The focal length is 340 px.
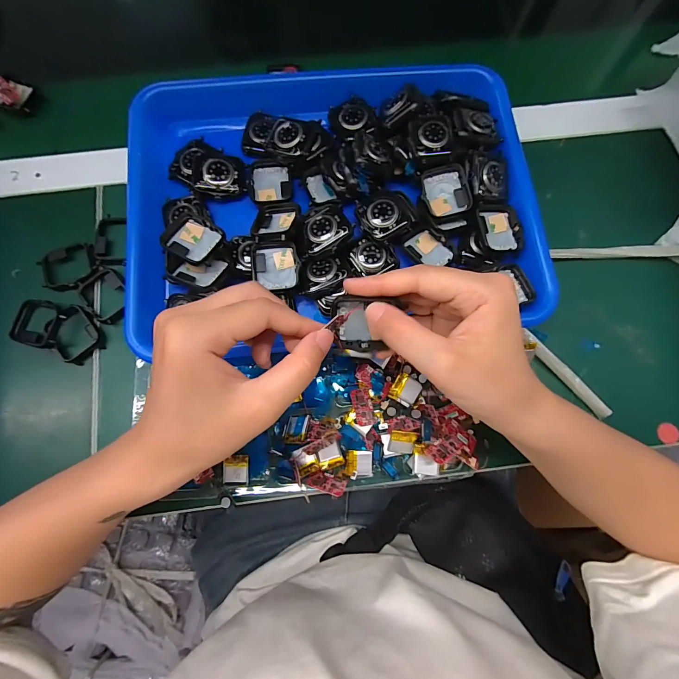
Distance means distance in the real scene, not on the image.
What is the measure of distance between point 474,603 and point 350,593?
4.54 inches

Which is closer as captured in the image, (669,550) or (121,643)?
(669,550)

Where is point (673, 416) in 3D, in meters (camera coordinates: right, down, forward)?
(0.276, 0.063, 0.283)

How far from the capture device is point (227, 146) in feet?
1.001

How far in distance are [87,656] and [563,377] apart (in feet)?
3.523

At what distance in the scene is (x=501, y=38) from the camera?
1.514 meters

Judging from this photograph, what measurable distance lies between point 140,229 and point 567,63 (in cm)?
191.8

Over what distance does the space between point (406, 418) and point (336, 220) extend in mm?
162

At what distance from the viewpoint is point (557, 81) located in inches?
58.51

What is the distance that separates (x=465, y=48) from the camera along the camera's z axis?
1627mm

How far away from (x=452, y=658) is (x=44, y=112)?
1.926ft

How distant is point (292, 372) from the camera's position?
0.565 feet

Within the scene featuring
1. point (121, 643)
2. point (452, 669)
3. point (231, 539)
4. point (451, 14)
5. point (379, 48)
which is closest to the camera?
point (452, 669)

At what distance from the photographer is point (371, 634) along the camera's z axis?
0.236 m

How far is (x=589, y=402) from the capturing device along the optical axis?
27.7cm

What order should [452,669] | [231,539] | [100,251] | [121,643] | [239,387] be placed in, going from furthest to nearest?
1. [121,643]
2. [231,539]
3. [100,251]
4. [452,669]
5. [239,387]

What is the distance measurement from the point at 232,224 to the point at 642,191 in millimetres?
368

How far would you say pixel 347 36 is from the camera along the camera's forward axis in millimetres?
1772

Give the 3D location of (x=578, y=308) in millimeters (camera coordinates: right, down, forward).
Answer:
(212, -28, 304)

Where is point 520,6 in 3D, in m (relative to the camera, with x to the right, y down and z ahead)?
(0.734, -1.348, 1.387)

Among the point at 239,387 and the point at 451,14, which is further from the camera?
the point at 451,14

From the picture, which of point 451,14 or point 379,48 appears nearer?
point 451,14

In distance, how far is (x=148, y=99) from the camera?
0.951 feet
